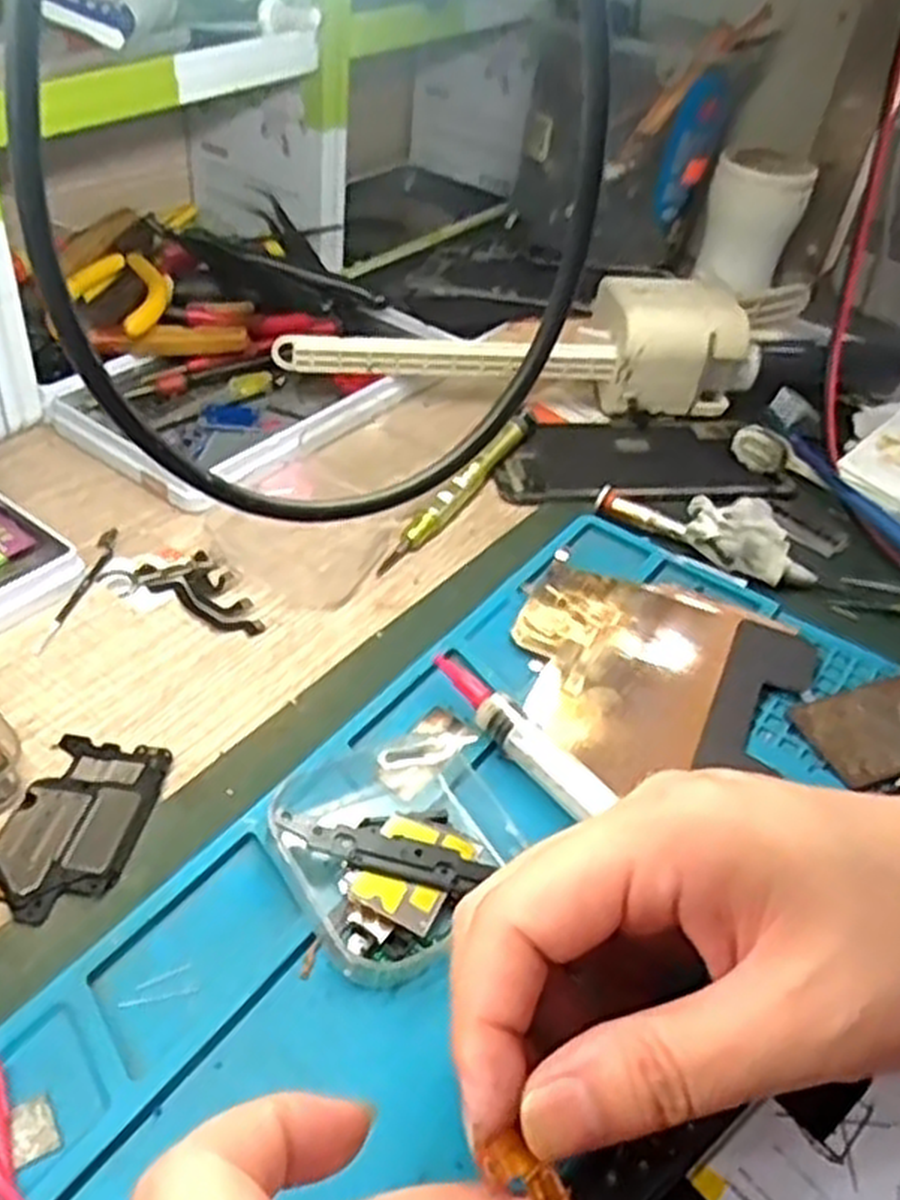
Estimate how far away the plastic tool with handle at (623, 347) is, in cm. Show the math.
Opposite edges: (275, 340), (761, 365)
Real size ≈ 24.2 cm
Size in the image = √((761 - 275)² + (365 - 340)²) = 487 px
Focal length ≈ 960 px
Depth = focal length · real size / size in the image = 960 · 24.2 / 487 = 47.7 cm
